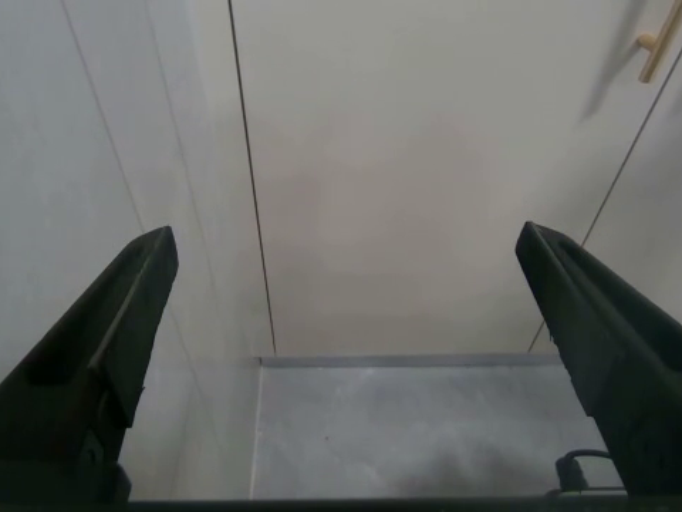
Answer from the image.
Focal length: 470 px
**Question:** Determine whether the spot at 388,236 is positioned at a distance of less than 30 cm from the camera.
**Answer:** No.

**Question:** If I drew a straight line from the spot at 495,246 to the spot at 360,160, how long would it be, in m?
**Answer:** 0.226 m or so.

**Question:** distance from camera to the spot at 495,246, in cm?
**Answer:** It's about 62.6 cm away.

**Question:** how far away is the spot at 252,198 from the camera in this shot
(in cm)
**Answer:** 57.2 cm from the camera.

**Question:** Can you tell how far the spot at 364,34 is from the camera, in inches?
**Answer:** 17.4 in, roughly.

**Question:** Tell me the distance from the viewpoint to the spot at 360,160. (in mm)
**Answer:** 535 mm, roughly.

